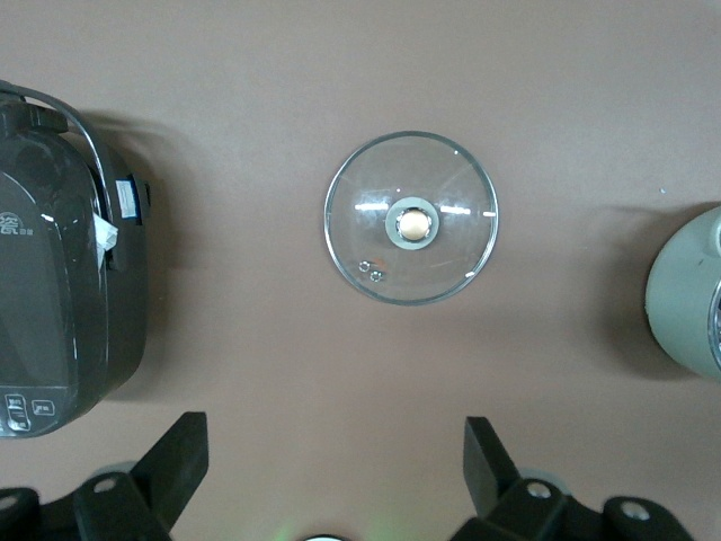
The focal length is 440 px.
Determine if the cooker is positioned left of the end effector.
yes
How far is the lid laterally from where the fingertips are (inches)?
right: 2.8
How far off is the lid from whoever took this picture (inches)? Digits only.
22.0
